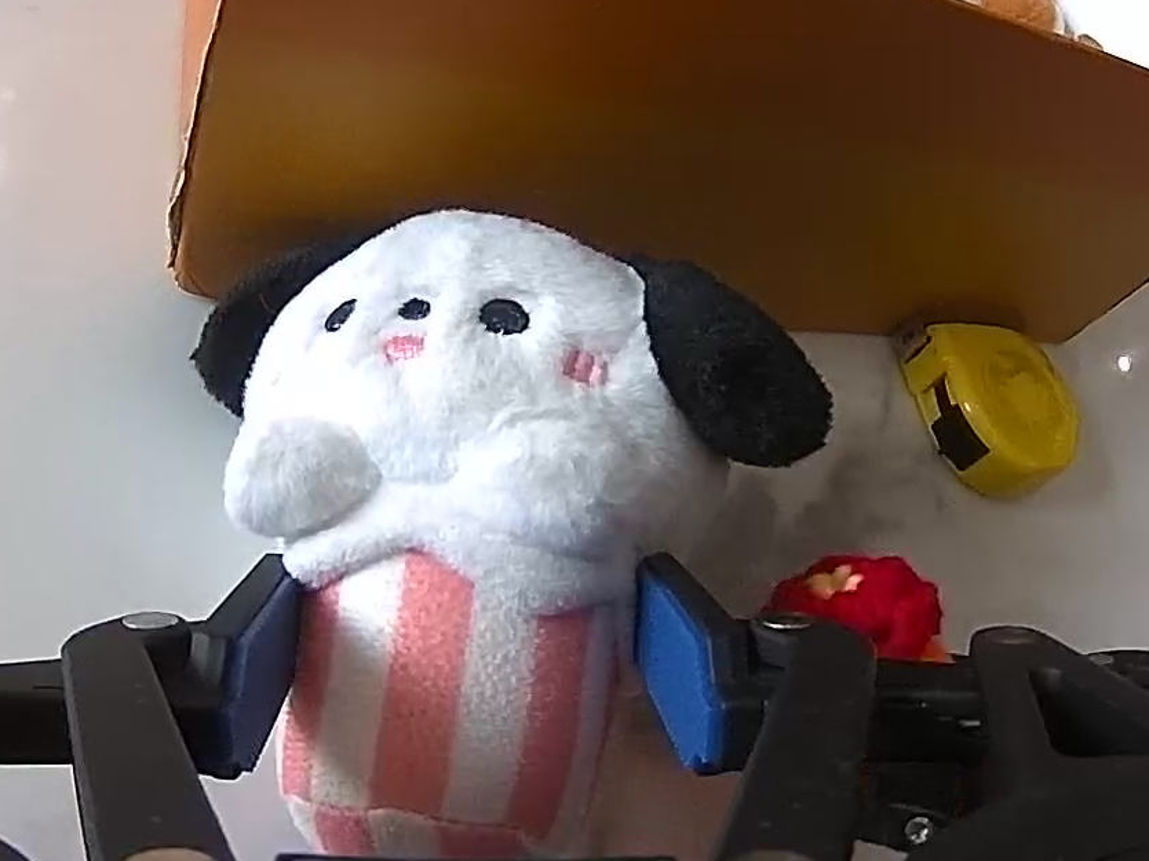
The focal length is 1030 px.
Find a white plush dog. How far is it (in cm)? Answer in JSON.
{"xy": [473, 402], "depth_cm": 14.3}
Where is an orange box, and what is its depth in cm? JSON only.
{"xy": [679, 101], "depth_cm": 18.8}
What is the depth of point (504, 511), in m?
0.14
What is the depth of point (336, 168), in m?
0.19
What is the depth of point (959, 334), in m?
0.27
